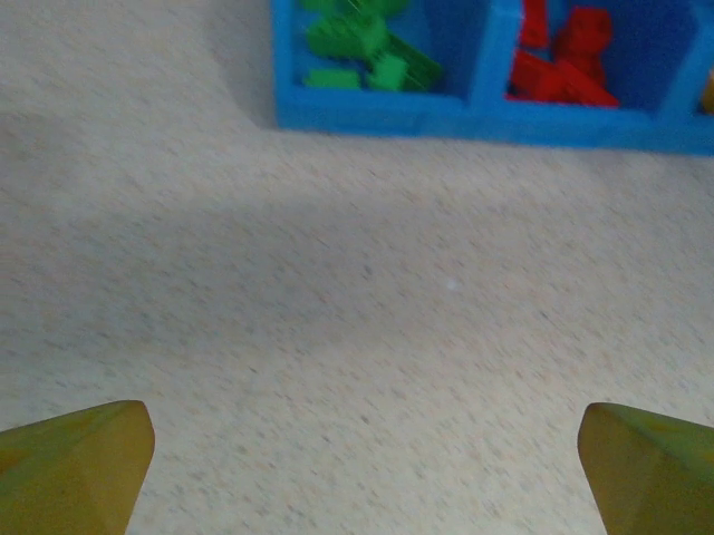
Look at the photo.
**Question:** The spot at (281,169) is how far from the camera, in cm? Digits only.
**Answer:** 34.7

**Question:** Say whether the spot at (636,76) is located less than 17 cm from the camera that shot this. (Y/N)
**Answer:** N

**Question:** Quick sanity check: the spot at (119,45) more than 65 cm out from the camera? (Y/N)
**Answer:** N

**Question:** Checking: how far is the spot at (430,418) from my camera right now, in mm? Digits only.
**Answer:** 289

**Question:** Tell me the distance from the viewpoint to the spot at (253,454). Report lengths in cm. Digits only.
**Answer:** 26.9

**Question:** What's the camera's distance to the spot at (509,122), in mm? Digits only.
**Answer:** 322

